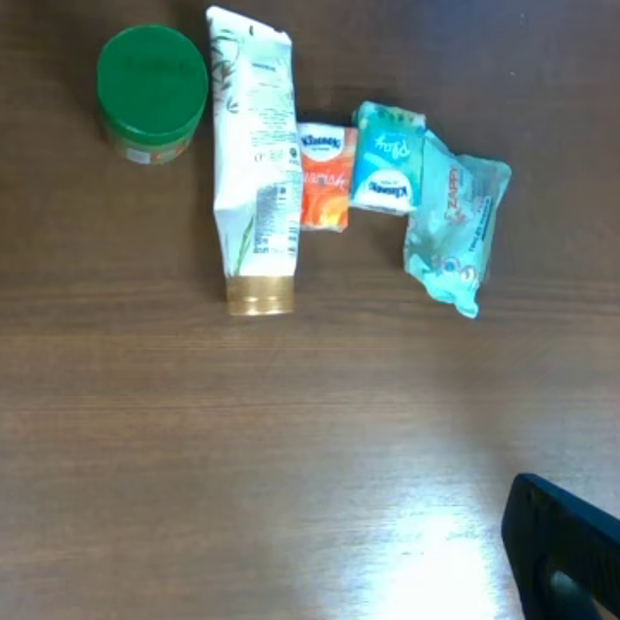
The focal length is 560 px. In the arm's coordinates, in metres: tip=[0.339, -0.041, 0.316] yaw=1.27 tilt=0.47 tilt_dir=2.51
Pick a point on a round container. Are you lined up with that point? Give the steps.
Round container: pixel (152, 71)
Where the gripper would land: (159, 351)
Gap right in the picture ≈ -0.009 m
Gap up in the picture ≈ 0.172 m
Picture right, in the arm's axes = (cos(yaw), sin(yaw)) = (cos(1.27), sin(1.27)) = (0.296, 0.955)
Picture up, in the arm's axes = (-sin(yaw), cos(yaw)) = (-0.955, 0.296)
Move = gap right × picture right + gap up × picture up = -0.009 × (0.296, 0.955) + 0.172 × (-0.955, 0.296) = (-0.167, 0.042) m
Goal = tip + move = (0.339, -0.041) + (-0.167, 0.042) = (0.172, 0.001) m
Length of the move = √((-0.167)² + 0.042²) = 0.172 m
Lined up (within 0.02 m)? 0.172 ≥ 0.02, so no
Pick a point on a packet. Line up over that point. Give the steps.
Packet: pixel (450, 226)
Where the gripper would land: (159, 351)
Gap right in the picture ≈ 0.209 m
Gap up in the picture ≈ 0.094 m
Picture right, in the arm's axes = (cos(yaw), sin(yaw)) = (cos(1.27), sin(1.27)) = (0.296, 0.955)
Picture up, in the arm's axes = (-sin(yaw), cos(yaw)) = (-0.955, 0.296)
Move = gap right × picture right + gap up × picture up = 0.209 × (0.296, 0.955) + 0.094 × (-0.955, 0.296) = (-0.028, 0.227) m
Goal = tip + move = (0.339, -0.041) + (-0.028, 0.227) = (0.311, 0.186) m
Length of the move = √((-0.028)² + 0.227²) = 0.229 m
Lined up already (within 0.02 m)? 0.229 ≥ 0.02, so no
